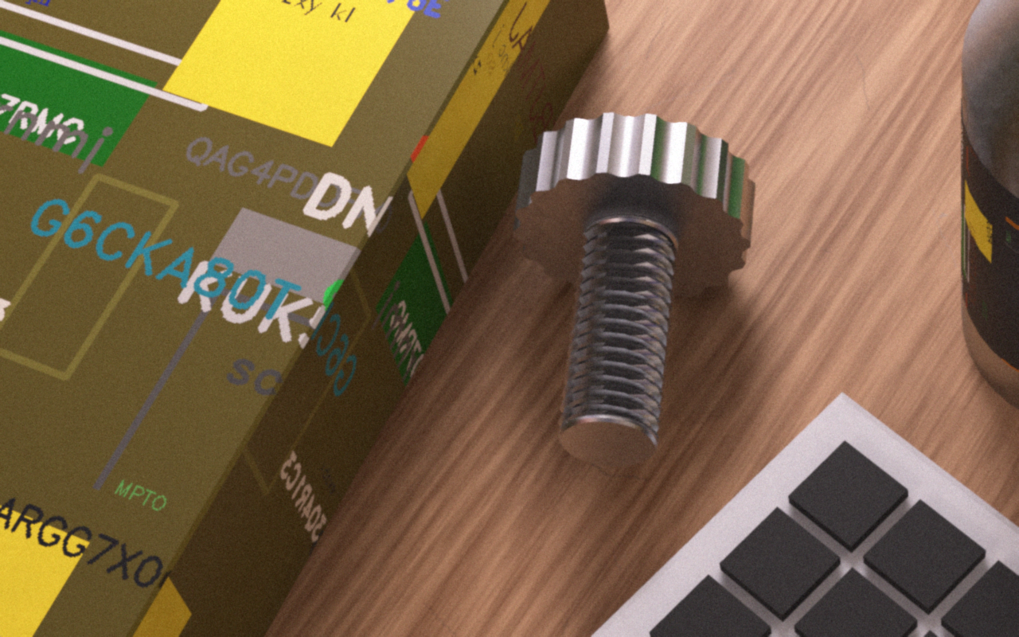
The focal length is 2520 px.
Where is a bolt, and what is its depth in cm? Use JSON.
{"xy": [628, 260], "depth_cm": 49.4}
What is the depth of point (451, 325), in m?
0.531
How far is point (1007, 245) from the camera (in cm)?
45.4
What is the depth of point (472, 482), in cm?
51.1
